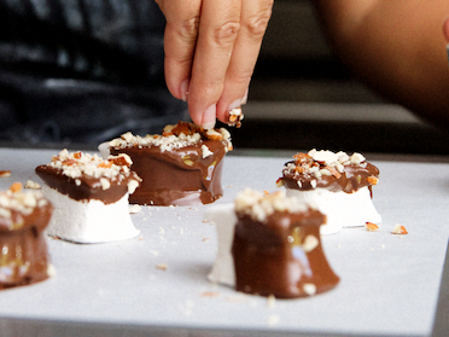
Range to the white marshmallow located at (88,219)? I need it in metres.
0.536
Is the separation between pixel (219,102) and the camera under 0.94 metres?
yes
